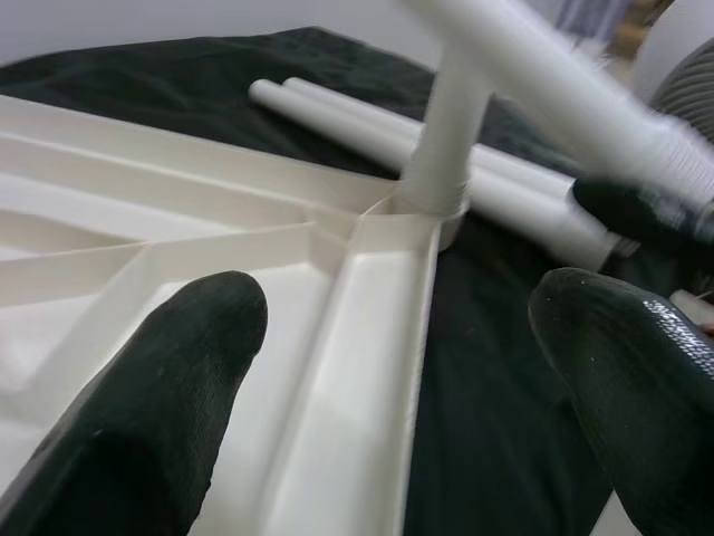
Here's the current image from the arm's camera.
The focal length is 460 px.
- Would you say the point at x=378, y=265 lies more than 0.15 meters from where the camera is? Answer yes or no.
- yes
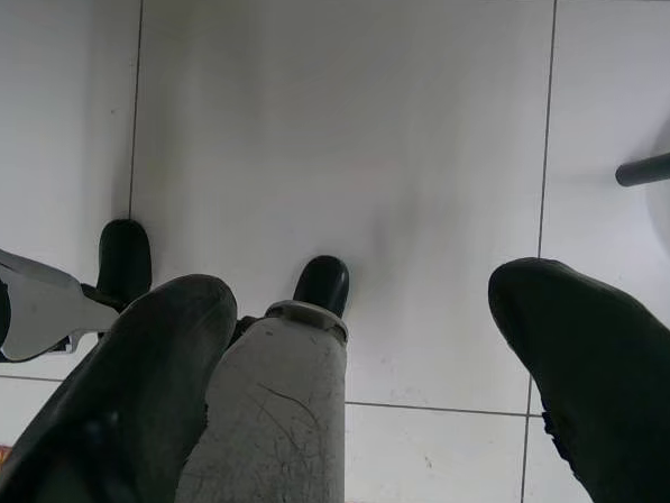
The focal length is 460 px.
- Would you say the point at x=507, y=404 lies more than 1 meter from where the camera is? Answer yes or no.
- no
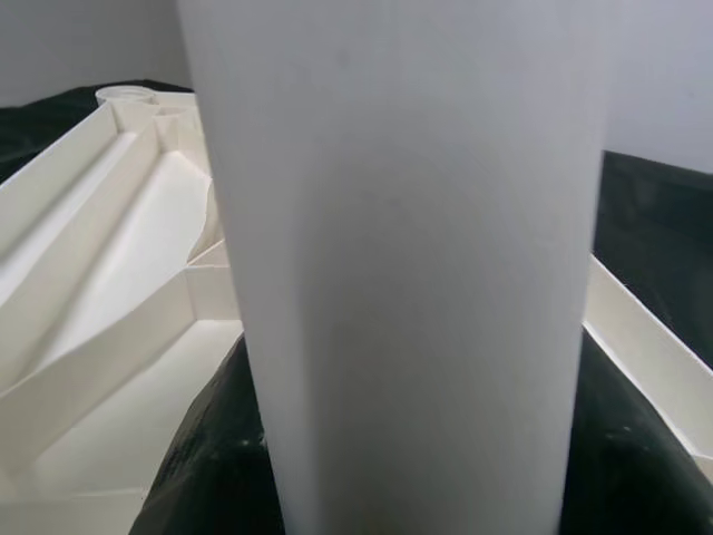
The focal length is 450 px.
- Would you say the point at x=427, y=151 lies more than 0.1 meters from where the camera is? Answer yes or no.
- no
